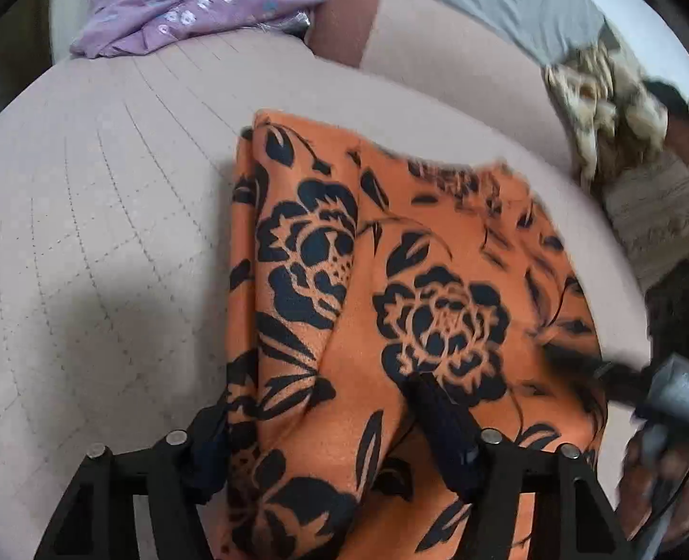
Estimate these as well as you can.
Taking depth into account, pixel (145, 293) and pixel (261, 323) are 69 millimeters apart.
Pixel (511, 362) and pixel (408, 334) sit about 67 millimeters from each other.
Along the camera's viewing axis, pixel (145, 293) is 114 millimeters out.
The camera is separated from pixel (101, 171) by 142 millimeters.
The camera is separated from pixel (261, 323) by 93 millimeters.
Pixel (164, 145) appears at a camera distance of 172 millimeters.
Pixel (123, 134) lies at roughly 167 millimeters from the camera.
